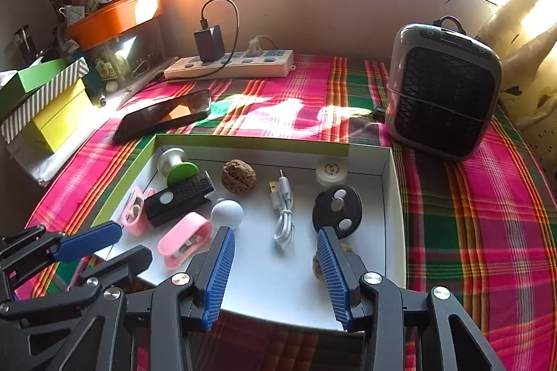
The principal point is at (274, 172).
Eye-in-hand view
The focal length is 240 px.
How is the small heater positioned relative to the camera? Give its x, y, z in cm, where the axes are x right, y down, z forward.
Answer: (15.3, -8.6, 16.1)
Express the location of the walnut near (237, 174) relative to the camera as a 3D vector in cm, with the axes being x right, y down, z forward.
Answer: (-3.0, 0.1, 20.0)
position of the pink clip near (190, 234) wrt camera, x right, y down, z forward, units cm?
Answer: (-6.2, 4.5, 16.6)
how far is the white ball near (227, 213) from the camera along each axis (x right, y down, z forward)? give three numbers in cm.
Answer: (-3.5, 3.0, 17.8)
